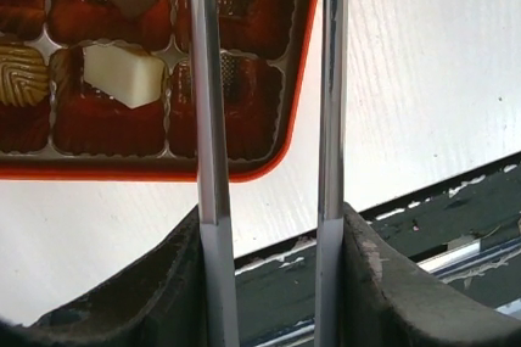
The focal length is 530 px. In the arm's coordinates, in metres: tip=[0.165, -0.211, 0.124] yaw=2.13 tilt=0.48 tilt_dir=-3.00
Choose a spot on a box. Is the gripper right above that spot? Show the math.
Box: at (0, 166)
Spot straight below the gripper: (239, 117)
Offset right in the image ~ -0.090 m
Offset up in the image ~ -0.008 m
Image right, in the arm's axes = (cos(yaw), sin(yaw)) = (cos(2.13), sin(2.13)) = (-0.531, 0.848)
Image up, in the arm's axes = (-sin(yaw), cos(yaw)) = (-0.848, -0.531)
Move = offset right * image right + offset up * image up = -0.090 * (-0.531, 0.848) + (-0.008) * (-0.848, -0.531) = (0.055, -0.072) m
New position = tip + move = (0.165, -0.211) + (0.055, -0.072) = (0.220, -0.283) m
Length of the move = sqrt(0.055**2 + (-0.072)**2) = 0.091 m
Lined up (within 0.02 m)? 0.091 >= 0.02, so no
